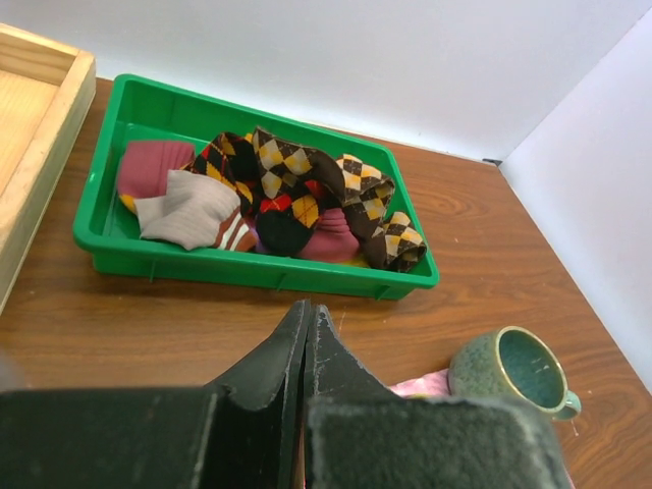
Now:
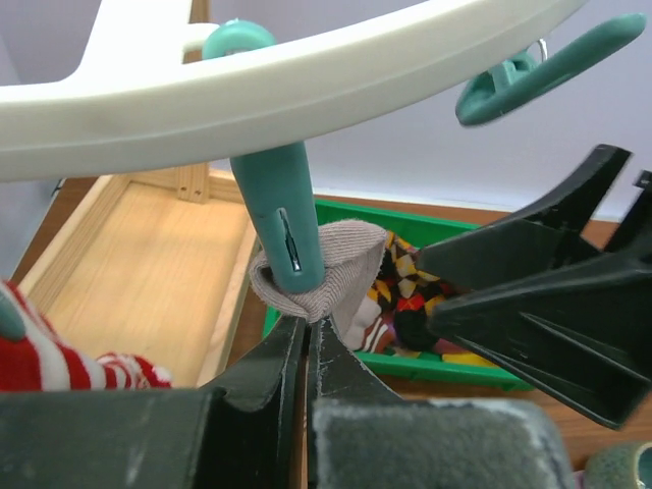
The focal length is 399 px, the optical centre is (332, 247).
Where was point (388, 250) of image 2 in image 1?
[250, 140]
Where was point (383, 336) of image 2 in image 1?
[244, 238]
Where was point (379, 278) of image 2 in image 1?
[239, 179]
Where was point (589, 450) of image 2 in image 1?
[452, 349]
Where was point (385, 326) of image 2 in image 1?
[246, 227]
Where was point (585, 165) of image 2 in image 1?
out of view
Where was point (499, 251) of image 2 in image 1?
out of view
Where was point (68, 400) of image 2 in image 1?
on the gripper
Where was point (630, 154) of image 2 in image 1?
out of view
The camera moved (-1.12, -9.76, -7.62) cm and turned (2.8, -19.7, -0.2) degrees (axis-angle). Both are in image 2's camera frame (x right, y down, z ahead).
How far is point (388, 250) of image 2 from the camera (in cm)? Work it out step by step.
Match in image 1: (250, 140)
Lens distortion: small
Corrected for the turn = (250, 140) rotated by (-2.8, 19.7, 0.2) degrees = (389, 162)
Shift in y = 162 − 250 = -88 px
Pixels from centre = 162 − 247 = -85 px
Depth = (focal length × move down − pixels from centre × move ahead) / shift = (399 × (-9.76) − (-85) × (-7.62)) / (-88) = (-3894.24 − 647.7) / (-88) = -4541.94 / (-88) = 51.6 cm
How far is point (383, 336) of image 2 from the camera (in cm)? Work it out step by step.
Match in image 1: (244, 238)
Lens distortion: small
Corrected for the turn = (244, 238) rotated by (-2.8, 19.7, 0.2) degrees = (383, 258)
Shift in y = 258 − 336 = -78 px
Pixels from centre = 258 − 247 = 11 px
Depth = (focal length × move down − pixels from centre × move ahead) / shift = (399 × (-9.76) − 11 × (-7.62)) / (-78) = (-3894.24 − (-83.82)) / (-78) = -3810.42 / (-78) = 48.9 cm
